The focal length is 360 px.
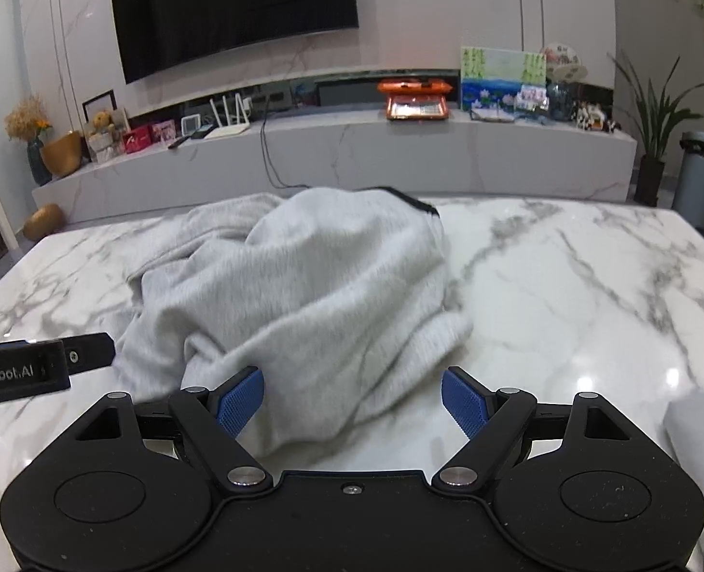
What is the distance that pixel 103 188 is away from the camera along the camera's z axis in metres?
1.656

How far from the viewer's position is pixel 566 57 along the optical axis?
3.504 ft

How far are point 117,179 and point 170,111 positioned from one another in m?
0.467

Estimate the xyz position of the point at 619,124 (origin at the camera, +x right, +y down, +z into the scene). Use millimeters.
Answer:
(1104, -668, 1083)

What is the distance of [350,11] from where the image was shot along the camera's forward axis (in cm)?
111.9

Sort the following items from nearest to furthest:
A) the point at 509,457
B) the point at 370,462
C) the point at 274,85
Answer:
the point at 509,457, the point at 370,462, the point at 274,85

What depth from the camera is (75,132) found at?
163.5 centimetres

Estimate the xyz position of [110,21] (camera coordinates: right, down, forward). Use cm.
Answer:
(-133.2, -145.6, 125.0)

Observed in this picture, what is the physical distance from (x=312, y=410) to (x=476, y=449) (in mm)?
106

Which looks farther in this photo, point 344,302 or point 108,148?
point 108,148

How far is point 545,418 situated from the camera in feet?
0.265

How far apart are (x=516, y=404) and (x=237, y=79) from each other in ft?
5.821

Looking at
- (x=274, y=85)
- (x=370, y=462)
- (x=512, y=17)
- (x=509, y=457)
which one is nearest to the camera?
(x=509, y=457)

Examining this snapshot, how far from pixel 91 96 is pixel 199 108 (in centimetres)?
85.9

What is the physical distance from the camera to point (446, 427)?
16.3 centimetres

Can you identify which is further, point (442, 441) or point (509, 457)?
point (442, 441)

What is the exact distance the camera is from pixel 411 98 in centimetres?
123.1

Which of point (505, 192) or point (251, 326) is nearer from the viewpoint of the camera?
point (251, 326)

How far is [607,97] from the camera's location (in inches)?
43.45

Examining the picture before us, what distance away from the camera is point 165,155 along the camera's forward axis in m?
1.477

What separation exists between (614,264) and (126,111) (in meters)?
2.249

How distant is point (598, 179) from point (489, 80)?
1.922ft

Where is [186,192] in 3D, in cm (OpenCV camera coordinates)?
(-79.1, -44.9, 157.4)
